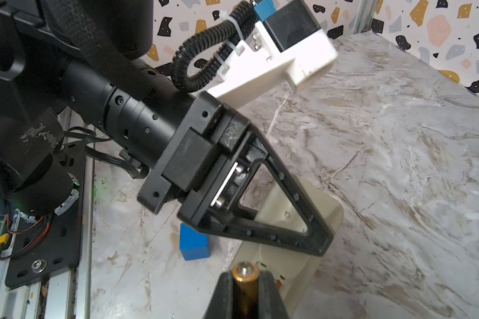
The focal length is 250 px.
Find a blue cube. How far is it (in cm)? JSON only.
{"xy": [192, 241], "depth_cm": 27.8}
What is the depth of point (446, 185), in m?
0.36
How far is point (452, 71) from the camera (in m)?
0.56
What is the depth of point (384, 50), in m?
0.62
